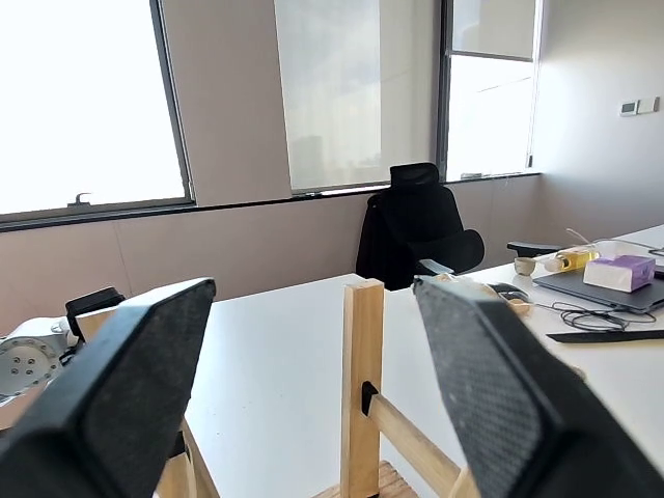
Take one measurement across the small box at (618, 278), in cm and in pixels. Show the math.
Physical size ≈ 7.8 cm
Endpoints: (617, 290), (620, 257)
Apparent size = √((620 − 617)² + (290 − 257)²) = 33 px
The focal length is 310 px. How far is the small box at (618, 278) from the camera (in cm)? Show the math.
Depth = focal length × physical size ÷ apparent size = 310 × 7.8 ÷ 33 = 73.3 cm
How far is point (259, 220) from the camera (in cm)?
151.1
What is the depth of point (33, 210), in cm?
127.7
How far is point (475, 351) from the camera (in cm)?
7.1
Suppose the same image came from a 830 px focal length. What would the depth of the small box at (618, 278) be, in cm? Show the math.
Depth = focal length × physical size ÷ apparent size = 830 × 7.8 ÷ 33 = 196.2 cm
